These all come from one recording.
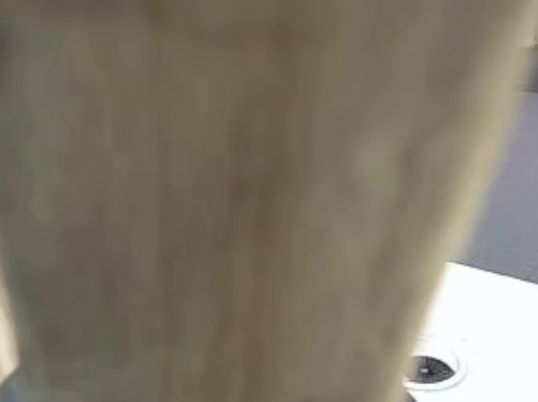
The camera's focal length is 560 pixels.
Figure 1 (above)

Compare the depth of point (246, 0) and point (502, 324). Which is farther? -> point (502, 324)
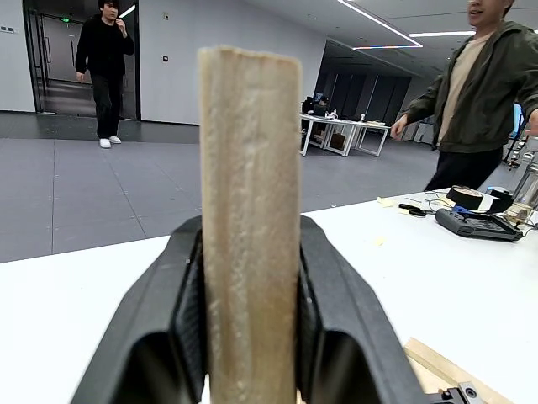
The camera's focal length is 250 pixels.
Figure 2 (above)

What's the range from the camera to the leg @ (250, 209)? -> around 6.0 centimeters
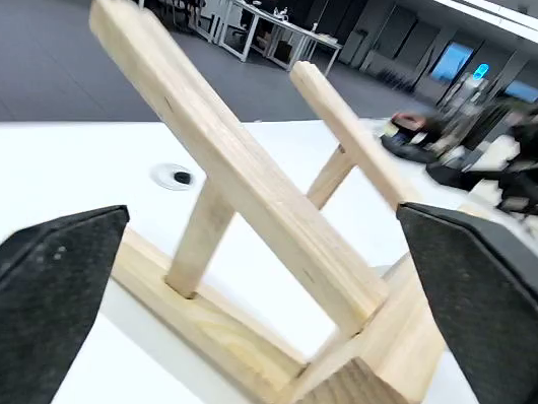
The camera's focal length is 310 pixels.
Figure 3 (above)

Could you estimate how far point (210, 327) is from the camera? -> around 22.8 centimeters
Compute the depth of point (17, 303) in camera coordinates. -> around 6.0 centimeters
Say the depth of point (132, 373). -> around 20.7 centimeters
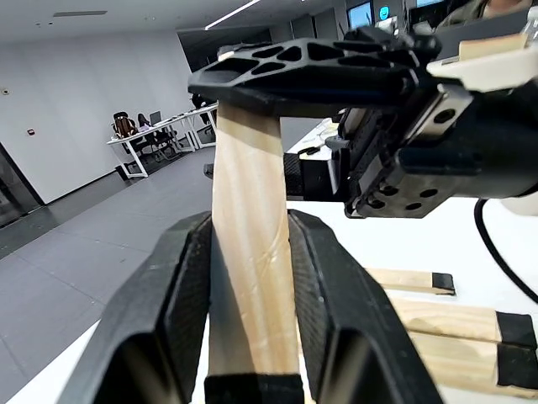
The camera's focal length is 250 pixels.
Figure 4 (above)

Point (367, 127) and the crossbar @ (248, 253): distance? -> around 10.0 centimeters
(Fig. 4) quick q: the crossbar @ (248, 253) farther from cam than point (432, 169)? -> no
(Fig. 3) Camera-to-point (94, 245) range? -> around 8.4 centimeters
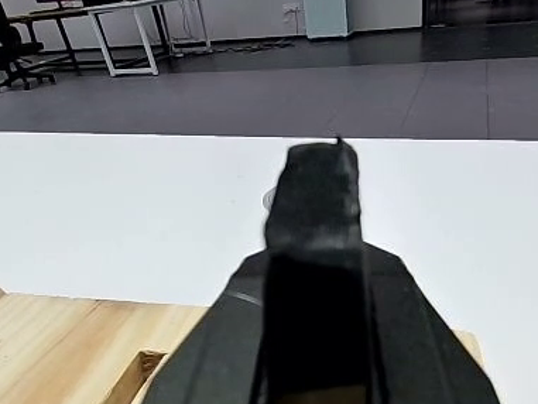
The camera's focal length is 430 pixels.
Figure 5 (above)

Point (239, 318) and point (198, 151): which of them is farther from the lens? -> point (198, 151)
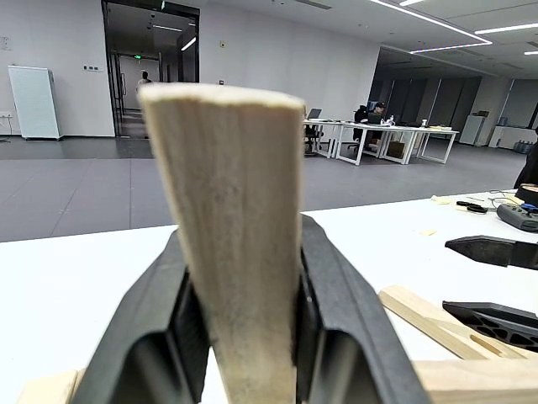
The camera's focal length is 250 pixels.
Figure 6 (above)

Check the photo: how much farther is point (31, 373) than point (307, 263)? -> around 13.6 centimeters
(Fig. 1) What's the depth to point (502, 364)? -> around 37.0 centimeters
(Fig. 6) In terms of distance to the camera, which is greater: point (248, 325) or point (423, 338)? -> point (423, 338)
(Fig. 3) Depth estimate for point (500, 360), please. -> around 5.6 centimeters
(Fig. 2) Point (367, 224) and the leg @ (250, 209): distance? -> around 66.2 centimeters
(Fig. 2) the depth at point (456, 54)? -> around 127.3 centimeters
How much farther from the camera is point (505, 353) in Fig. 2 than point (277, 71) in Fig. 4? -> 23.7 centimeters
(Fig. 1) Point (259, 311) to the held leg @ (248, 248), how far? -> around 0.6 centimeters
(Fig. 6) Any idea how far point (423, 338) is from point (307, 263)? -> around 29.1 centimeters
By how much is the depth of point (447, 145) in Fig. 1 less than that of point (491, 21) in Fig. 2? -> 106.2 centimeters
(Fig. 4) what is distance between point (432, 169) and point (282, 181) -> around 6.6 centimeters
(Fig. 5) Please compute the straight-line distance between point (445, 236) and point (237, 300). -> around 20.2 centimeters
